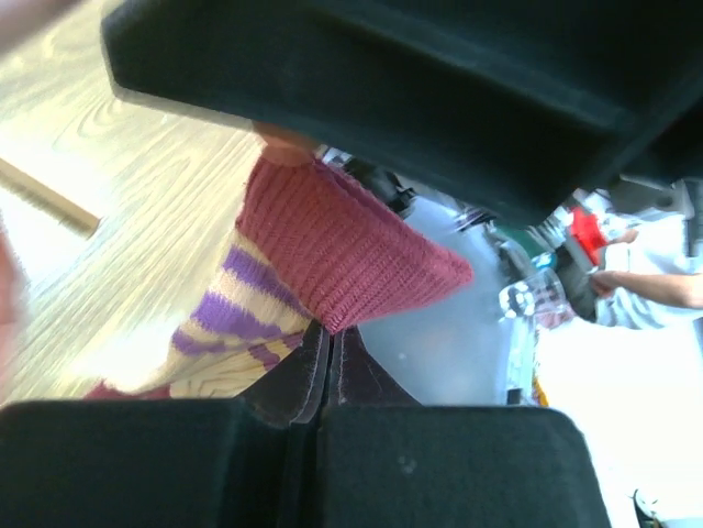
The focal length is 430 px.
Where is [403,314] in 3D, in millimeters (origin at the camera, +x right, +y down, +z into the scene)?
(71, 65, 625)

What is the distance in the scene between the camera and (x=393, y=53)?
60 millimetres

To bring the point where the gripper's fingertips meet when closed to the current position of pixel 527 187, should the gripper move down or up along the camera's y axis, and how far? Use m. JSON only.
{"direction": "up", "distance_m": 0.033}

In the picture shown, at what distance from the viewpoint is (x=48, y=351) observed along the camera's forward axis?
0.314 meters

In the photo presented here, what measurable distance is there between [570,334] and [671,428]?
0.799 metres

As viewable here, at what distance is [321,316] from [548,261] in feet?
3.172

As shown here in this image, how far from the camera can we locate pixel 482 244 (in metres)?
0.885

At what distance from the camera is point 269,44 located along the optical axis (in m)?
0.060

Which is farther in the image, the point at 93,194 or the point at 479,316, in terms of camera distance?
the point at 479,316

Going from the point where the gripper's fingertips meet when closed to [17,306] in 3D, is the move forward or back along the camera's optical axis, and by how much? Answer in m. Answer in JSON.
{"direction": "forward", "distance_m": 0.159}

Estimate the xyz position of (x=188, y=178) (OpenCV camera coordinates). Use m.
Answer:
(-0.173, -0.094, 0.446)

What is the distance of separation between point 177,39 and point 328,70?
0.021 meters

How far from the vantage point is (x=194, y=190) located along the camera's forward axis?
44.6 cm

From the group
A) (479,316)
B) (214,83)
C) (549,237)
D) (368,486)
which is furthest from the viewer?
(549,237)

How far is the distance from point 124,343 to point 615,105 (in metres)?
0.378

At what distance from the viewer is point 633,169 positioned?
0.069m

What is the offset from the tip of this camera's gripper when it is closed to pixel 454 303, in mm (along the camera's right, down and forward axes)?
(176, 38, 582)

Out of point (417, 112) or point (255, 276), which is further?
point (255, 276)

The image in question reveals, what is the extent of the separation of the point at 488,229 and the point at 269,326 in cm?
84.7

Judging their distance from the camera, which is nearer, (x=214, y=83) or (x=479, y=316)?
(x=214, y=83)

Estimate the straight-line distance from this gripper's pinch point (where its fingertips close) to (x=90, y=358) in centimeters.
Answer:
27.4

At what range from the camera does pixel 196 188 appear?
44.8cm

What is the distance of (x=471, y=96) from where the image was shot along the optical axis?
6.4cm

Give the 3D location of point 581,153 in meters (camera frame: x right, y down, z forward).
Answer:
(0.035, -0.018, 0.066)

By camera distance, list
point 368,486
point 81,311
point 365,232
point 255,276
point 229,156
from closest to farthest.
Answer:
point 368,486, point 365,232, point 255,276, point 81,311, point 229,156

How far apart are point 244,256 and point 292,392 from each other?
57 mm

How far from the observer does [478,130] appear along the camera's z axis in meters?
0.069
